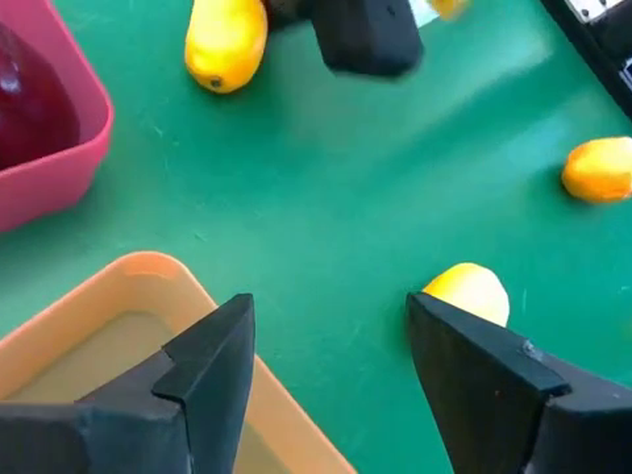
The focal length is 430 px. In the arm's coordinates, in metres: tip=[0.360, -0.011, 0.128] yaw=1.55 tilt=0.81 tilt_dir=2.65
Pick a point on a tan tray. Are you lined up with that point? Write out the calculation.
Tan tray: at (113, 328)
Spot straight below the gripper: (199, 356)
Error right in the picture ≈ -0.043 m
Error up in the picture ≈ 0.012 m
Picture right, in the arm's axes = (cos(yaw), sin(yaw)) = (cos(1.55), sin(1.55)) = (0.021, 1.000)
Picture up, in the arm's axes = (-sin(yaw), cos(yaw)) = (-1.000, 0.021)
Move = error right × picture right + error up × picture up = -0.043 × (0.021, 1.000) + 0.012 × (-1.000, 0.021) = (-0.013, -0.043) m
New position = tip + move = (0.360, -0.011) + (-0.013, -0.043) = (0.347, -0.054) m
Length of the move = √((-0.013)² + (-0.043)²) = 0.045 m
Lined up (within 0.02 m)? 0.045 ≥ 0.02, so no
